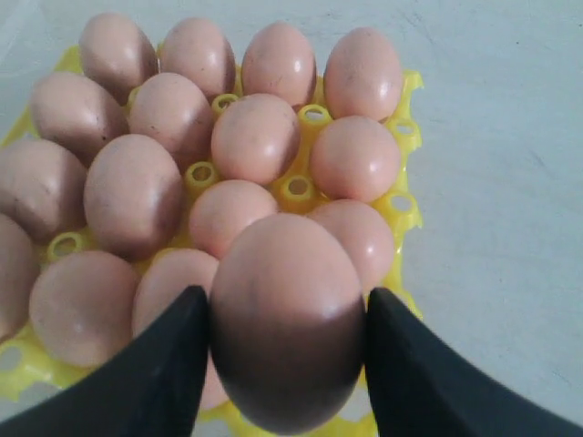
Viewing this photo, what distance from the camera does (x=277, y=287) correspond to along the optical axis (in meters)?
0.098

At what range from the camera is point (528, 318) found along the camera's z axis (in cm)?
22.2

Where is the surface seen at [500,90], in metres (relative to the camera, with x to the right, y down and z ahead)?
(0.143, -0.074, 0.307)

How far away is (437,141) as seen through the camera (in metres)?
0.285

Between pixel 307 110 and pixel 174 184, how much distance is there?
0.082 meters

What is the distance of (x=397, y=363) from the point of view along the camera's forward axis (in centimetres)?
9.2

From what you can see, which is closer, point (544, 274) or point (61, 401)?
point (61, 401)

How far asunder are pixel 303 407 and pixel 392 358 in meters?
0.022

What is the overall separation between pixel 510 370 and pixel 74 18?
0.395 metres

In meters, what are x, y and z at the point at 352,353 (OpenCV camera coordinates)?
(0.014, 0.035, 0.103)

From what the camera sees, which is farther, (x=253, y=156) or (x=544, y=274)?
(x=544, y=274)

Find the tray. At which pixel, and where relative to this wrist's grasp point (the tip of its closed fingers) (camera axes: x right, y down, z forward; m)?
(407, 136), offset (0.060, -0.064, 0.109)

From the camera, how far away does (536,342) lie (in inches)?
8.48

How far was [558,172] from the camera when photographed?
26.9cm

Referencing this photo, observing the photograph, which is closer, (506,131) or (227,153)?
(227,153)

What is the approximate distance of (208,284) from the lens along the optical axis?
16.2 centimetres

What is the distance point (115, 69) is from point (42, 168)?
0.252 feet

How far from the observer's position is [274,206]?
0.196 meters
